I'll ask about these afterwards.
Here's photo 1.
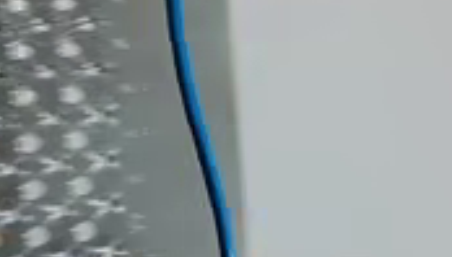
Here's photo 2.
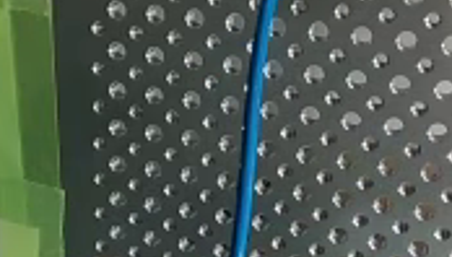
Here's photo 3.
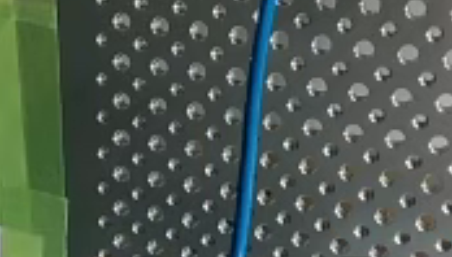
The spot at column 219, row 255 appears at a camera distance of 16 in.
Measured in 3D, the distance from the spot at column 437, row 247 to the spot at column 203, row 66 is 6 in.
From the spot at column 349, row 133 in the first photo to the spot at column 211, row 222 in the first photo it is 3 in.
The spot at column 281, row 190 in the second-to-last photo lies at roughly 15 in from the camera.
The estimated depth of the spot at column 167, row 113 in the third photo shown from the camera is 16 in.
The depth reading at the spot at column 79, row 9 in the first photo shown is 14 in.
